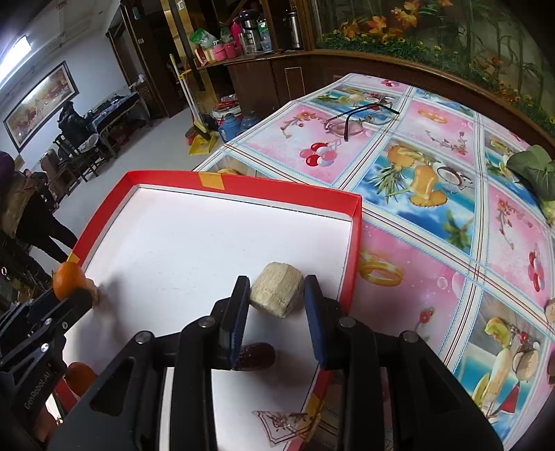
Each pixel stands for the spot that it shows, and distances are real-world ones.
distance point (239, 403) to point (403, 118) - 0.37 m.
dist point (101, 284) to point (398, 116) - 0.43 m.
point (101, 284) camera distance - 0.15 m.
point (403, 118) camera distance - 0.25 m.
